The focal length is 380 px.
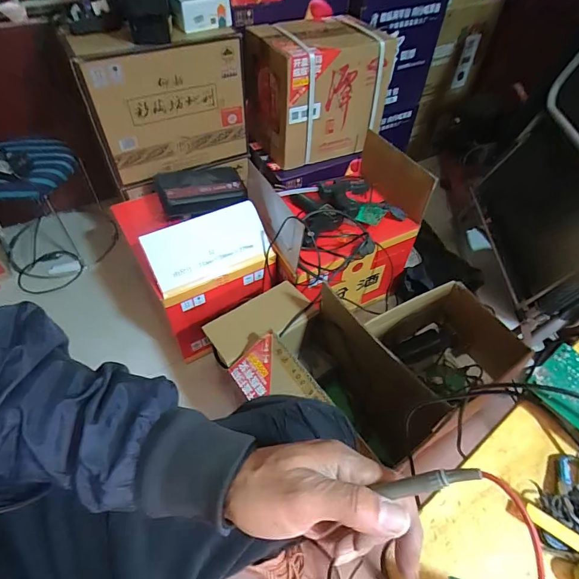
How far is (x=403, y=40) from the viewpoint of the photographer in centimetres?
113.7

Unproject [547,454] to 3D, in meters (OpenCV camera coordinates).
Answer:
(0.252, 0.161, 0.369)

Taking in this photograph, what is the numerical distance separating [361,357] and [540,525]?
47.7cm

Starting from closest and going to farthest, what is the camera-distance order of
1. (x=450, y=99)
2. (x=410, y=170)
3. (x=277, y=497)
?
(x=277, y=497), (x=410, y=170), (x=450, y=99)

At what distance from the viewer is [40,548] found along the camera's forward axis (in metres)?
0.337

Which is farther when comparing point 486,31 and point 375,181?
point 486,31

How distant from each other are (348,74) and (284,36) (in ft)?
0.570

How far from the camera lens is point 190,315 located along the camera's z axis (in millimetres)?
894

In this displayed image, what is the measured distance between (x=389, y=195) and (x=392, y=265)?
0.638 ft

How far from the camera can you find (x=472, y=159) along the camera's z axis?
1.335 metres

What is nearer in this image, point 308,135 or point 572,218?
point 572,218

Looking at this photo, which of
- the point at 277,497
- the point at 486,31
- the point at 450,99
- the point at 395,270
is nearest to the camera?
the point at 277,497

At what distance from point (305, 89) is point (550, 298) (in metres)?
0.729

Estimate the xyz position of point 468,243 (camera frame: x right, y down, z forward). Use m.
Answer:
(0.635, -0.164, 1.334)

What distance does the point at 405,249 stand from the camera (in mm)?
1010

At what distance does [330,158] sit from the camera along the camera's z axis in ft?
3.634

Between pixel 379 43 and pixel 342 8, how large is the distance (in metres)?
0.222

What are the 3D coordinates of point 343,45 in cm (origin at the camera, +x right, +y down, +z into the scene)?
(13.0, -58.3, 89.7)

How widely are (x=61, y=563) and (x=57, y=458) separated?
163 mm

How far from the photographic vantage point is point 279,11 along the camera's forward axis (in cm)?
96.7

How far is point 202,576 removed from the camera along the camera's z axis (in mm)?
352

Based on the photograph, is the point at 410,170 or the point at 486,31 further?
the point at 486,31

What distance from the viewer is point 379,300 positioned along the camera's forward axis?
118.3 cm
